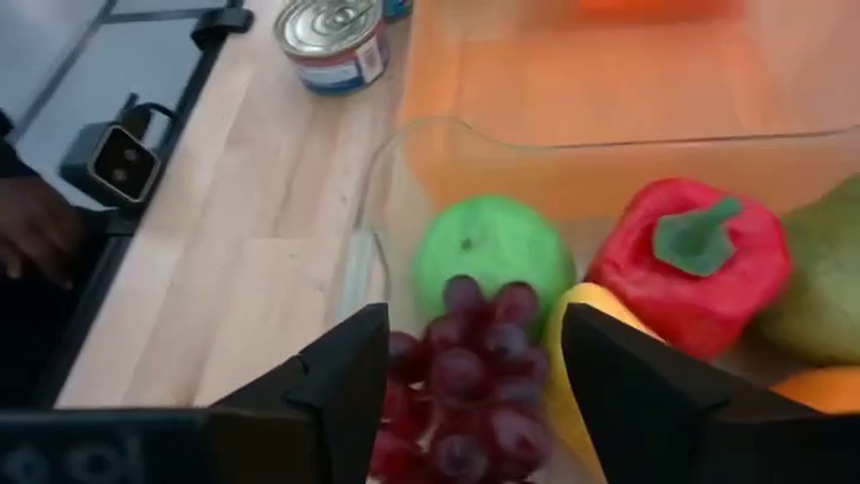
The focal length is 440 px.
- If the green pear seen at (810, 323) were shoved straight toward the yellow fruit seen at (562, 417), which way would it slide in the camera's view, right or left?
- Left
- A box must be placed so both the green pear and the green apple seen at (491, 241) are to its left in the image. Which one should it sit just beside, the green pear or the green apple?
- The green pear
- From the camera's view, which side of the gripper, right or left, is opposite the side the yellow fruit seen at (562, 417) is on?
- Left
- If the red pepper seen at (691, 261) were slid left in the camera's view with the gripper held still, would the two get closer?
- Yes
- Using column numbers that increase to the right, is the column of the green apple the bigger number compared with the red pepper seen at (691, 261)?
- No
